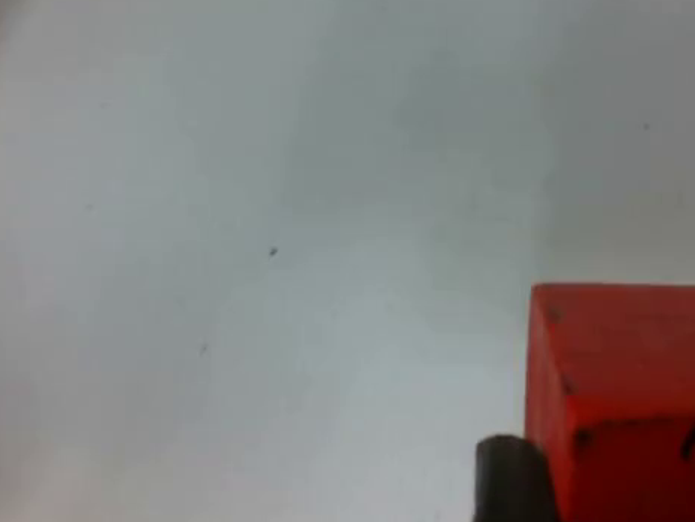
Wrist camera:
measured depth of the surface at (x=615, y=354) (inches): 4.3
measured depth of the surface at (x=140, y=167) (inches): 9.0
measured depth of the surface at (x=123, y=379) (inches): 9.4
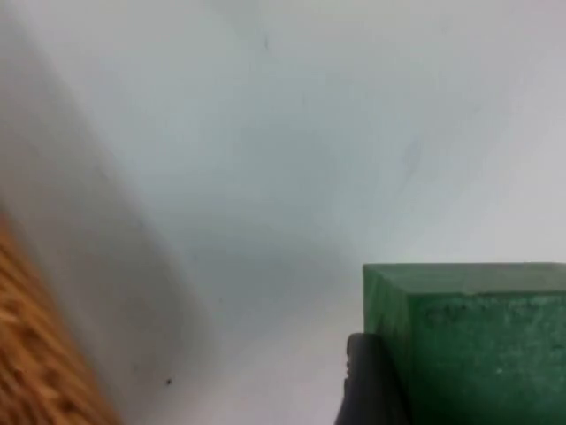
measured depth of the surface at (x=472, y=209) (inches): 9.3
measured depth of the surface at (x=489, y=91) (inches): 9.5
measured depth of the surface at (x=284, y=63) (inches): 9.5
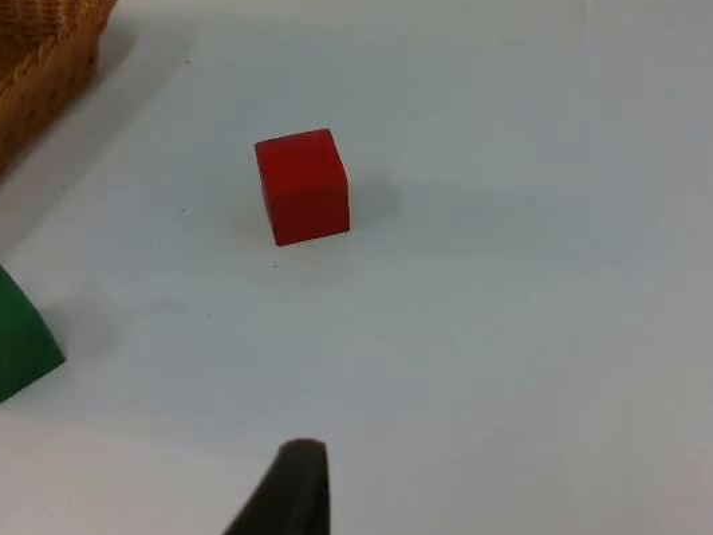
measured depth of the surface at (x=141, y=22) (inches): 27.2
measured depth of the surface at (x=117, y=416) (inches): 17.6
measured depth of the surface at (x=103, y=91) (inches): 24.9
